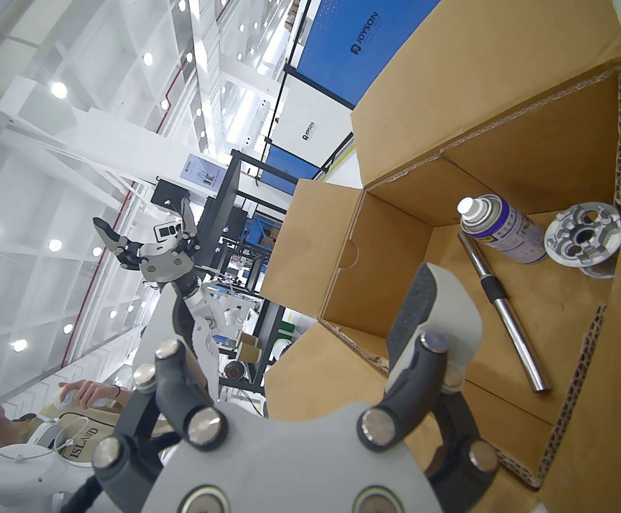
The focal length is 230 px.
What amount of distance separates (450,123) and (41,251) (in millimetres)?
5263

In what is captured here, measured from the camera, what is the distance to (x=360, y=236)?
376 millimetres

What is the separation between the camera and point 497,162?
214 mm

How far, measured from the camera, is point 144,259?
33.1 cm

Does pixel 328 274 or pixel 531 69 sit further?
pixel 328 274

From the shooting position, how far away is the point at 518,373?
0.224 metres

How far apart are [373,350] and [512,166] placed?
24.2cm

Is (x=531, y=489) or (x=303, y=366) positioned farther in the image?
(x=303, y=366)

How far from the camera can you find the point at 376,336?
0.376 metres

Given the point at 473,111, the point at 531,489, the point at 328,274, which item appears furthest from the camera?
the point at 328,274

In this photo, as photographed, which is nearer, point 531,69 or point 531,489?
point 531,489

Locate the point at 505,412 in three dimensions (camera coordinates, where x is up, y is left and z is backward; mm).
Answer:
(-142, -191, -205)

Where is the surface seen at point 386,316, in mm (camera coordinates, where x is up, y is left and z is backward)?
(-98, -143, -395)

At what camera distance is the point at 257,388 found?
30.13 inches

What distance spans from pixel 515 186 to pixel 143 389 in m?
0.346

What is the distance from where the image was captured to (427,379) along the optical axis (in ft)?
0.206

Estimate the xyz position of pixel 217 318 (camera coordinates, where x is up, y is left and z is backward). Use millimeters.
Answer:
(-111, 156, -434)

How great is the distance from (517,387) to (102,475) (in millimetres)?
324

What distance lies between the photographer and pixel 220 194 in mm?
805

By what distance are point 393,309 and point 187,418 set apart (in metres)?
0.387

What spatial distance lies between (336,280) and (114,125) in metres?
4.406

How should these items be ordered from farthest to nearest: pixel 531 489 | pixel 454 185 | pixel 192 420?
pixel 454 185 → pixel 531 489 → pixel 192 420

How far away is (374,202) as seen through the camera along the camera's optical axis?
38.0 cm
